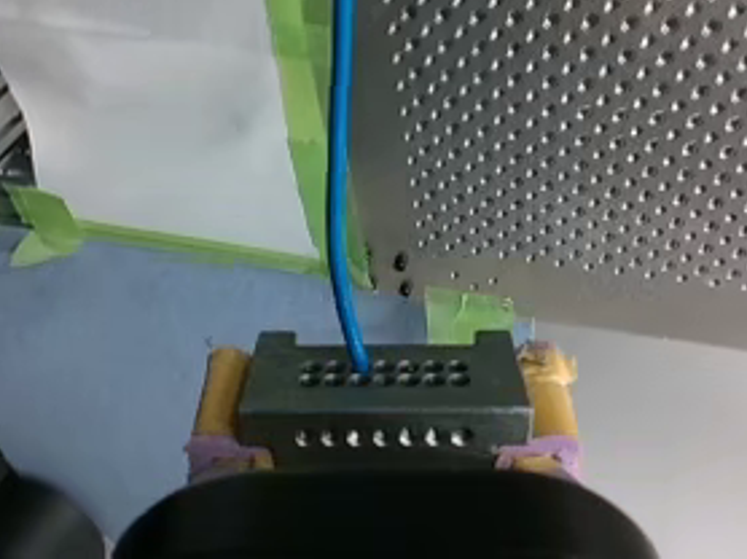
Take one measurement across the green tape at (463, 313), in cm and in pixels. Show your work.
Real span ≈ 7.0 cm
Edges: (428, 315), (514, 315)
Span in the image = 514 - 428 = 86 px
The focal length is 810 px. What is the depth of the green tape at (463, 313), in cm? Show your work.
Distance from the camera = focal length · real span / span in the image = 810 · 7.0 / 86 = 65.9 cm
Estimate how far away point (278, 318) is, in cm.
73.8
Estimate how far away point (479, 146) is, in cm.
51.2
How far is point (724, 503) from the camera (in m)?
0.768
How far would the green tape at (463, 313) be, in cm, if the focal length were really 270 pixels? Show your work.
Distance from the camera = focal length · real span / span in the image = 270 · 7.0 / 86 = 22.0 cm
